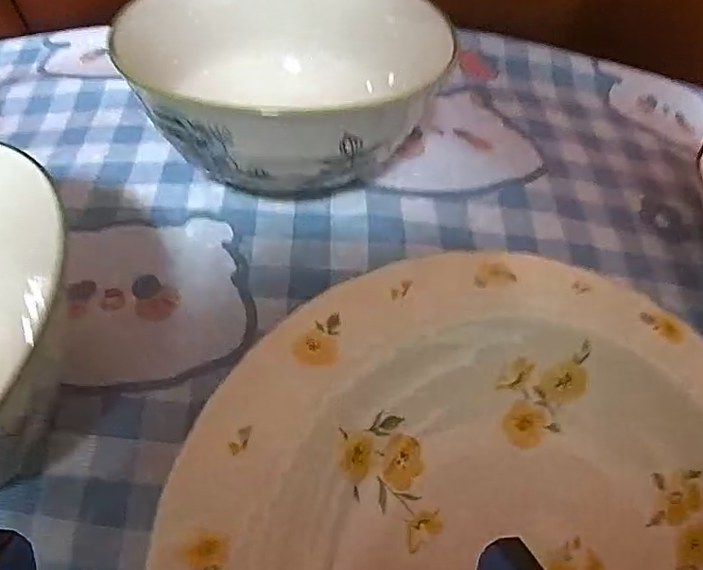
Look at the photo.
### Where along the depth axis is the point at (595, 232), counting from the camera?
25.1 centimetres

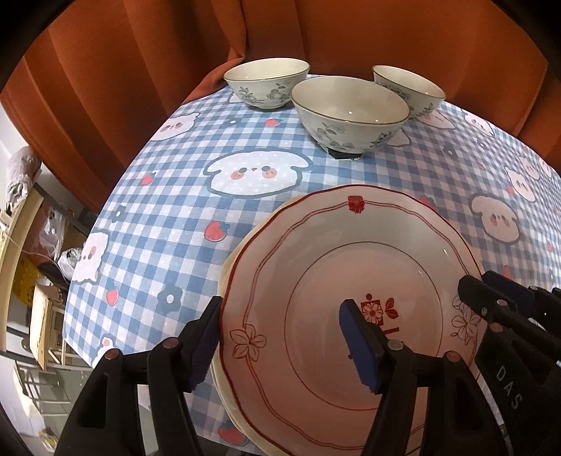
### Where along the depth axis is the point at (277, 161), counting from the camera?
23.3 centimetres

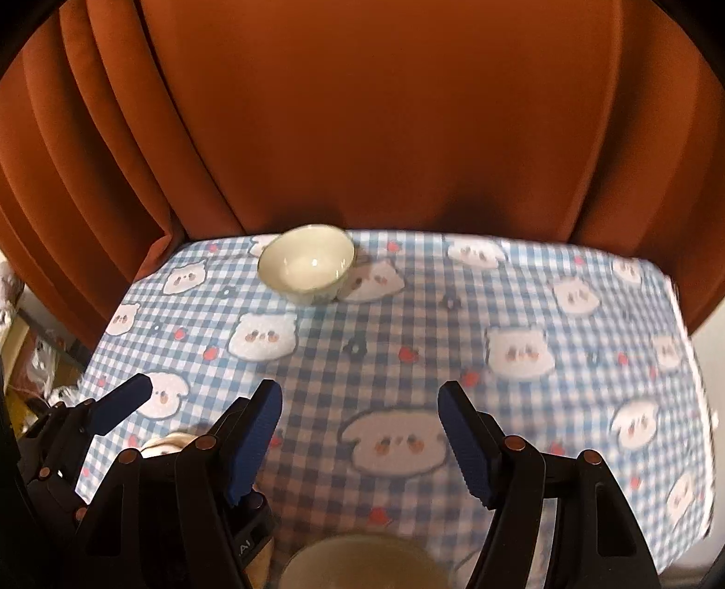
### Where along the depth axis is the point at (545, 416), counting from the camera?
26.1 centimetres

